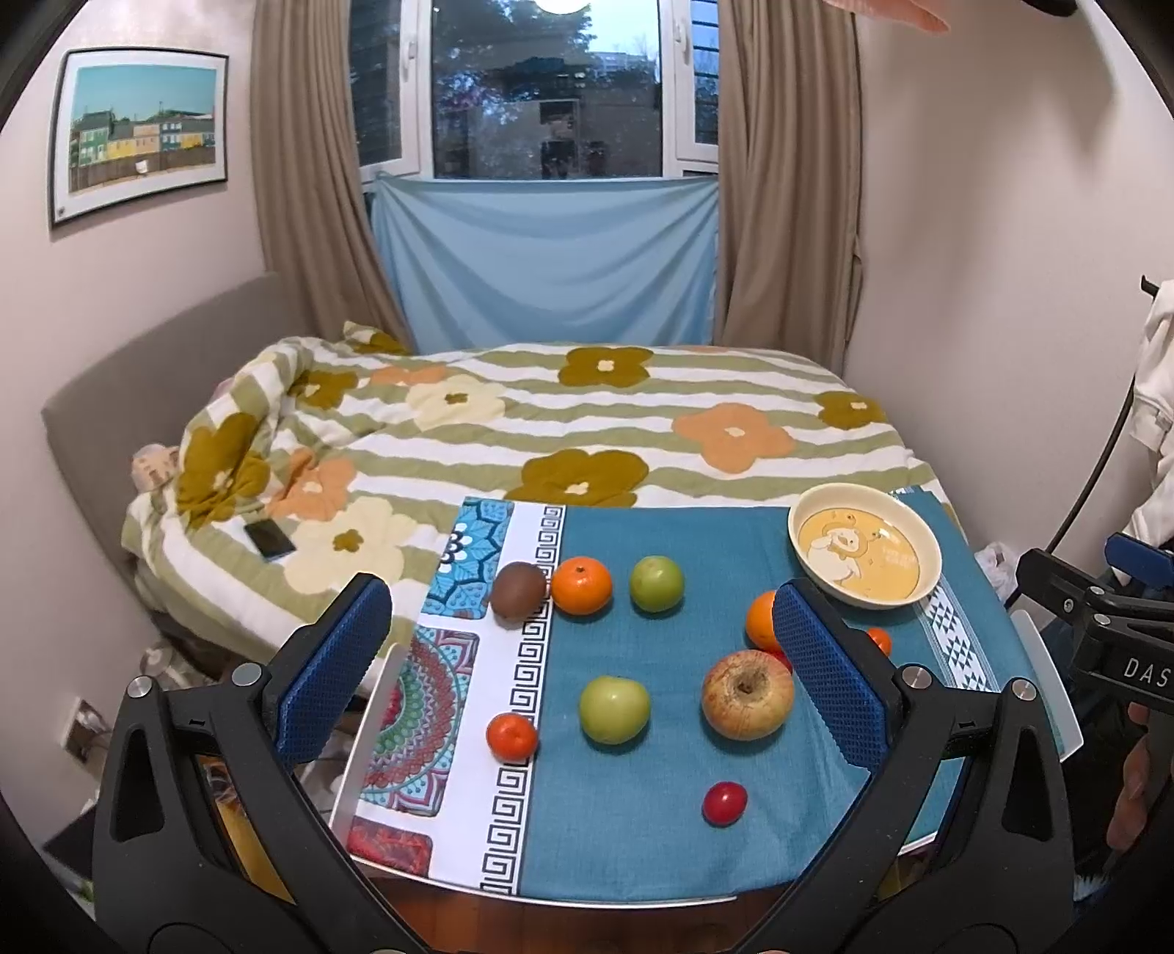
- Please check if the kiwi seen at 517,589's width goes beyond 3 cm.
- Yes
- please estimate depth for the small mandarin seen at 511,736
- The small mandarin seen at 511,736 sits about 27.6 cm away.
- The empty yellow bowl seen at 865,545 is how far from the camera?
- 45.2 cm or so.
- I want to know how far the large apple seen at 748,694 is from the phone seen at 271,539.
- It's about 86.2 cm.
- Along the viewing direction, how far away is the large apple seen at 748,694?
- Its depth is about 27.7 cm.
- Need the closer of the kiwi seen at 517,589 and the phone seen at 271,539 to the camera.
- That's the kiwi.
